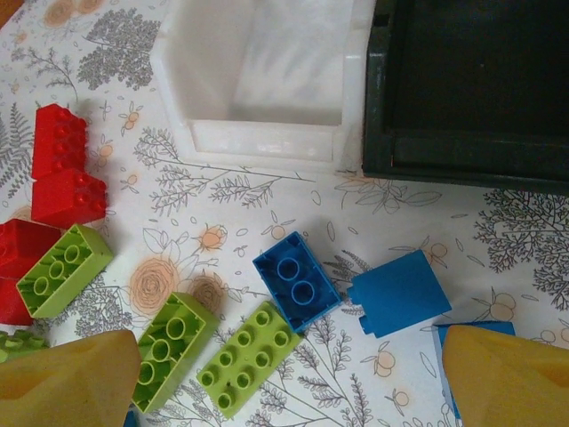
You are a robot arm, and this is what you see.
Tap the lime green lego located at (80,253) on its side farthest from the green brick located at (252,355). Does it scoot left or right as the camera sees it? Right
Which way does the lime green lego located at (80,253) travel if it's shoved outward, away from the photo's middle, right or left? Left
